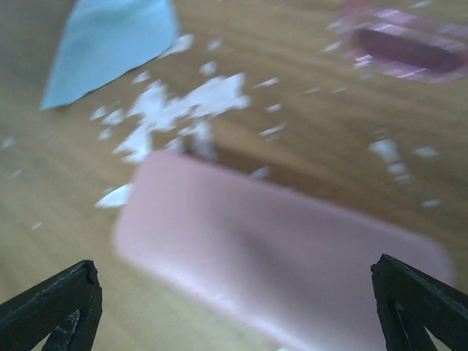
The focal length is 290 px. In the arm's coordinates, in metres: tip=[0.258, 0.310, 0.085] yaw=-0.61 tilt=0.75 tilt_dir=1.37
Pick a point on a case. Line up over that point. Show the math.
Case: pixel (278, 256)
Spot straight below the gripper: (270, 263)
Offset right in the image ≈ 0.004 m
Offset up in the image ≈ 0.003 m
Image right, in the arm's axes = (cos(yaw), sin(yaw)) = (cos(-0.61), sin(-0.61)) = (0.820, -0.573)
Image up, in the arm's axes = (-sin(yaw), cos(yaw)) = (0.573, 0.820)
Move = offset right × image right + offset up × image up = 0.004 × (0.820, -0.573) + 0.003 × (0.573, 0.820) = (0.005, 0.000) m
Goal = tip + move = (0.258, 0.310) + (0.005, 0.000) = (0.263, 0.310) m
Distance to move = √(0.005² + 0.000²) = 0.005 m
Lined up to begin with (within 0.02 m)? 0.005 < 0.02, so yes
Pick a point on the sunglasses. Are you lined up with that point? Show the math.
Sunglasses: pixel (409, 44)
Spot straight below the gripper: (270, 263)
Offset right in the image ≈ 0.078 m
Offset up in the image ≈ 0.117 m
Image right, in the arm's axes = (cos(yaw), sin(yaw)) = (cos(-0.61), sin(-0.61)) = (0.820, -0.573)
Image up, in the arm's axes = (-sin(yaw), cos(yaw)) = (0.573, 0.820)
Move = offset right × image right + offset up × image up = 0.078 × (0.820, -0.573) + 0.117 × (0.573, 0.820) = (0.131, 0.051) m
Goal = tip + move = (0.258, 0.310) + (0.131, 0.051) = (0.389, 0.361) m
Distance to move = √(0.131² + 0.051²) = 0.141 m
Lined up (within 0.02 m)? 0.141 ≥ 0.02, so no
